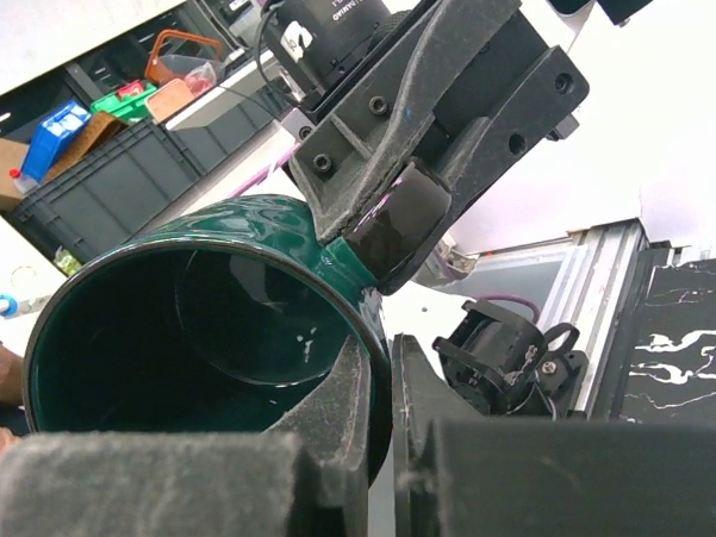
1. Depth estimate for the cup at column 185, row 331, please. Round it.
18 centimetres
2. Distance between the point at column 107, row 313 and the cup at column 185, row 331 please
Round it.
3 centimetres
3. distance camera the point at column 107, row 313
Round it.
15 centimetres
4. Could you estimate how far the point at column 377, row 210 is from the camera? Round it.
13 centimetres
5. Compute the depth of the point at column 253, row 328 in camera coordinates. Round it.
18 centimetres
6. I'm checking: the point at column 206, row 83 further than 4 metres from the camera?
no
